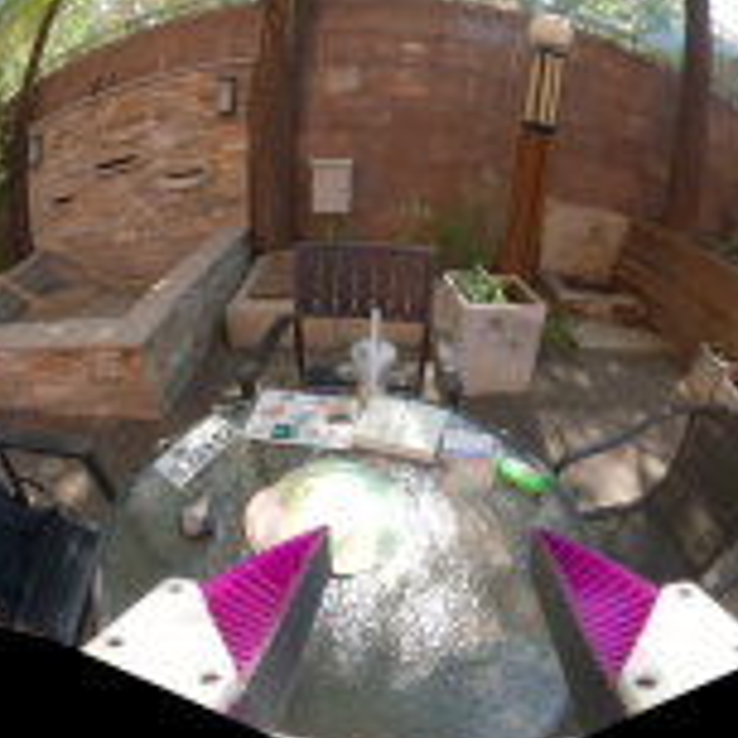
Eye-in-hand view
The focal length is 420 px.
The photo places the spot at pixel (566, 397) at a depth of 2.14 meters.
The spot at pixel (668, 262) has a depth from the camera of 2.63 meters.
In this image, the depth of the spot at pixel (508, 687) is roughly 0.38 meters.
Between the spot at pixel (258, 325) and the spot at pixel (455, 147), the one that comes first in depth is the spot at pixel (258, 325).
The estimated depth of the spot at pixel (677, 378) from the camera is 2.33 meters.
